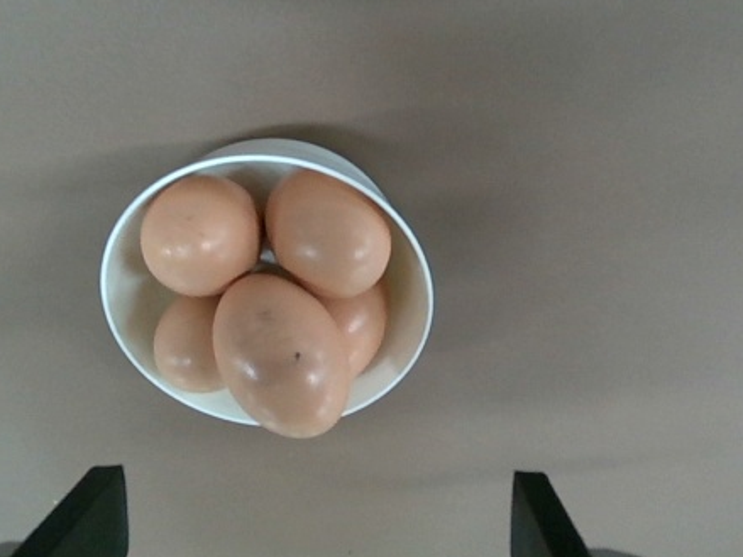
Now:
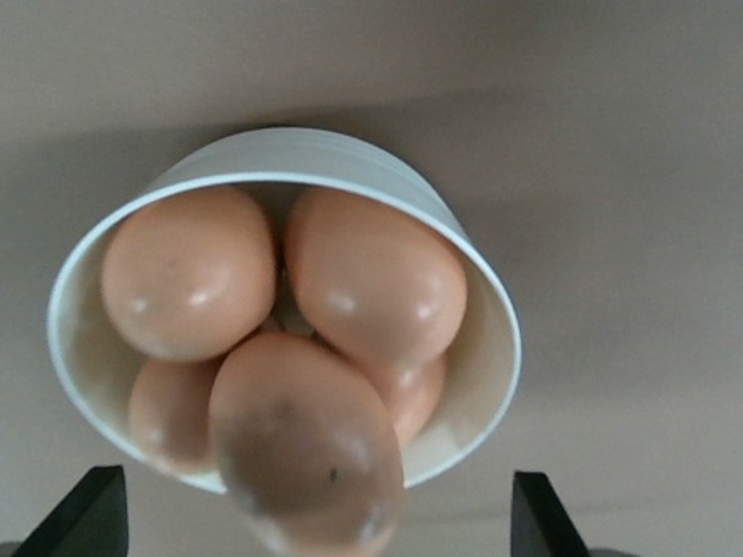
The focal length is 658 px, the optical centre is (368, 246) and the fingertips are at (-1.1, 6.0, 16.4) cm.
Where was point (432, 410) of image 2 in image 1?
[376, 343]
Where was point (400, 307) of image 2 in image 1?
[342, 250]
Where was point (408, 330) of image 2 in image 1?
[348, 267]
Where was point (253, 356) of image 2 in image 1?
[243, 286]
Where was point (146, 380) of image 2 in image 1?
[166, 321]
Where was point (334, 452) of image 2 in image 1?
[298, 342]
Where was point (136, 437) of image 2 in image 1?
[160, 365]
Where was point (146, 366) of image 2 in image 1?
[166, 311]
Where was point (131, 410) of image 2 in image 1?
[155, 347]
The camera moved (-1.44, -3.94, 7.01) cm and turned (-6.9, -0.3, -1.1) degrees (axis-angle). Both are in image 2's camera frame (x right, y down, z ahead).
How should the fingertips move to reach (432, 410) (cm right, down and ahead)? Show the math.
Same point in image 1: (376, 343)
Lens distortion: small
Corrected for the turn = (376, 343) rotated by (6.9, 0.3, 1.1) degrees = (378, 263)
Parallax in y = 263 - 410 = -147 px
Pixels from centre = 263 - 246 = 17 px
Depth = (focal length * move down - pixels from centre * move ahead) / parallax = (658 * (-3.94) - 17 * 7.01) / (-147) = (-2592.52 - 119.17) / (-147) = -2711.69 / (-147) = 18.4 cm
Right of the camera = (x - centre x) * depth / focal length = (432 - 368) * 18.4 / 658 = 1.8 cm
Down from the camera = (y - centre y) * depth / focal length = (410 - 246) * 18.4 / 658 = 4.6 cm
From the fingertips = (right, down, depth) - fingertips = (1.8, 4.6, 18.4) - (-1.1, 6.0, 16.4) = (2.9, -1.4, 2.0) cm
Between the fingers? no
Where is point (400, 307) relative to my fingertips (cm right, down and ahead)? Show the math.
Same point in image 1: (342, 250)
Lens distortion: small
Corrected for the turn = (342, 250) rotated by (6.9, 0.3, 1.1) degrees = (346, 170)
Parallax in y = 170 - 307 = -137 px
Pixels from centre = 170 - 246 = -76 px
Depth = (focal length * move down - pixels from centre * move ahead) / parallax = (658 * (-3.94) - (-76) * 7.01) / (-137) = (-2592.52 - (-532.76)) / (-137) = -2059.76 / (-137) = 15.0 cm
Right of the camera = (x - centre x) * depth / focal length = (400 - 368) * 15.0 / 658 = 0.7 cm
Down from the camera = (y - centre y) * depth / focal length = (307 - 246) * 15.0 / 658 = 1.4 cm
From the fingertips = (right, down, depth) - fingertips = (0.7, 1.4, 15.0) - (-1.1, 6.0, 16.4) = (1.8, -4.6, -1.4) cm
Between the fingers? no
